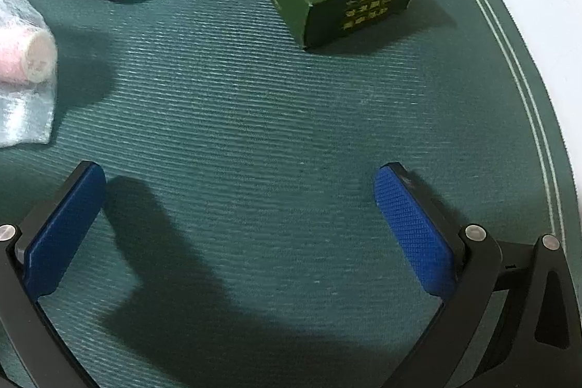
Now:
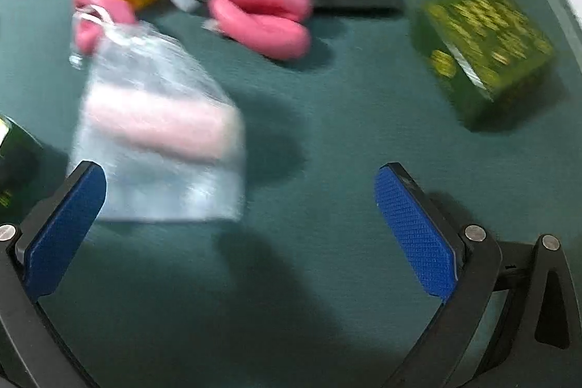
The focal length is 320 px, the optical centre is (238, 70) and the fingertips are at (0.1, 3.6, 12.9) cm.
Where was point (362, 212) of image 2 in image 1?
[162, 130]
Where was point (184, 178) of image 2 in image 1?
[6, 104]
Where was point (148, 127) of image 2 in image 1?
out of view
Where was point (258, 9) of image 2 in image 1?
out of view
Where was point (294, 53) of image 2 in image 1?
out of view
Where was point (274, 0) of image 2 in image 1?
out of view
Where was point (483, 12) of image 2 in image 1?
out of view
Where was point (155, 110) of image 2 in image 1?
out of view
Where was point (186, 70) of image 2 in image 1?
[12, 2]
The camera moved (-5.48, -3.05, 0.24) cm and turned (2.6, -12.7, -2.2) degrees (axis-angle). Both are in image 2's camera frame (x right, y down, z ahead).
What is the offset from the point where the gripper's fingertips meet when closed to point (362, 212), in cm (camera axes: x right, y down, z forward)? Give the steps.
In image 1: (162, 130)
Lens distortion: too large to triangulate
Depth by eye: about 12.0 cm
Right of the camera: about 5.3 cm
Down from the camera: about 6.1 cm
Offset = (right, down, depth) - fingertips = (5.3, 6.1, 12.0) - (0.1, 3.6, 12.9) = (5.2, 2.5, -0.9) cm
Would the fingertips close on that exact spot? no
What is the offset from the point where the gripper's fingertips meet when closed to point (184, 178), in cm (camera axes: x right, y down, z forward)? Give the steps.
In image 1: (6, 104)
Lens distortion: too large to triangulate
Depth by eye: about 13.6 cm
Right of the camera: about -2.4 cm
Down from the camera: about 4.9 cm
Offset = (right, down, depth) - fingertips = (-2.4, 4.9, 13.6) - (0.1, 3.6, 12.9) = (-2.5, 1.3, 0.7) cm
Would the fingertips close on that exact spot? maybe
